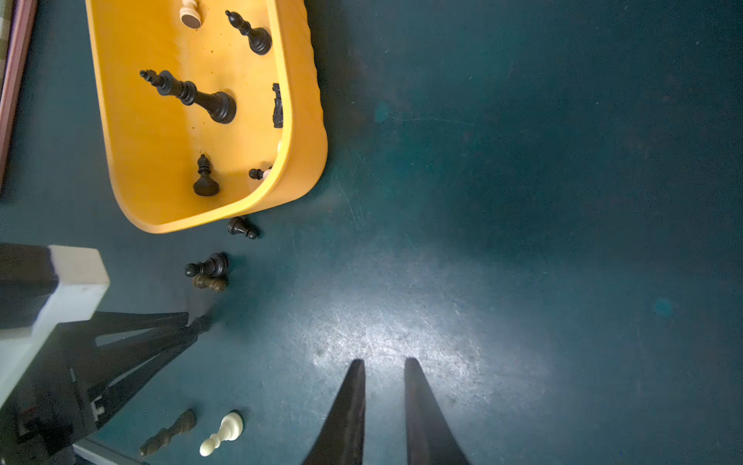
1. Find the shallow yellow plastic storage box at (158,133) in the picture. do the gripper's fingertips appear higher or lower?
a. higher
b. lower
b.
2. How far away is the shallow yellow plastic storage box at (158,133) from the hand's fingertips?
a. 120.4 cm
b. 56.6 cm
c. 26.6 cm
c.
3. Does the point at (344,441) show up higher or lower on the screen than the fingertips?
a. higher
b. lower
b.
